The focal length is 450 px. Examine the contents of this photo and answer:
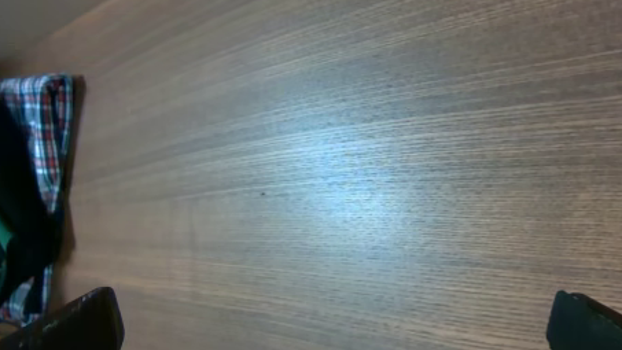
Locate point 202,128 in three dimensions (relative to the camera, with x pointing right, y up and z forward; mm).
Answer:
(-109, 48, 461)

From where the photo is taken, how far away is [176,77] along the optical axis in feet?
1.633

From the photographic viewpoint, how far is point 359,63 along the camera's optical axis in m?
0.339

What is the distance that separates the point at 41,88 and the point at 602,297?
2.241ft

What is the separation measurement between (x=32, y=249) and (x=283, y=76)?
0.447 meters

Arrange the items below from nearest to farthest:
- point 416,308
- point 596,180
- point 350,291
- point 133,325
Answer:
point 596,180 → point 416,308 → point 350,291 → point 133,325

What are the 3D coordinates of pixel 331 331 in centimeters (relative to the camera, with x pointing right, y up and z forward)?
(1.6, -11.8, 34.5)

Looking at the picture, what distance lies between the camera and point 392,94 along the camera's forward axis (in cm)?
31.9

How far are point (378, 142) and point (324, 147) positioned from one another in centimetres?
5.1

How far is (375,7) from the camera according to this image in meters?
0.331

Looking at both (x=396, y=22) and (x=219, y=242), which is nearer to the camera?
(x=396, y=22)

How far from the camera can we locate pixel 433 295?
29.2 centimetres

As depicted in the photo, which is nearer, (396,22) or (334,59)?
(396,22)

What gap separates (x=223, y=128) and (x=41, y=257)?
1.207 ft

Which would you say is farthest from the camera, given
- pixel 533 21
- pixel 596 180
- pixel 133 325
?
pixel 133 325

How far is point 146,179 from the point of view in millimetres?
525

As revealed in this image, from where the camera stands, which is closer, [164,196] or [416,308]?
[416,308]

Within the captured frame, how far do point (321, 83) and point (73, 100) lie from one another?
45.6 centimetres

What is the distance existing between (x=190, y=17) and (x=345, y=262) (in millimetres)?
322

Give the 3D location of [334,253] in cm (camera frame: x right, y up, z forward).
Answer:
(1.9, -6.0, 34.7)

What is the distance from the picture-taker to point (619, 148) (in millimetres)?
225

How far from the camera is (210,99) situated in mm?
456

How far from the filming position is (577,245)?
0.238 metres
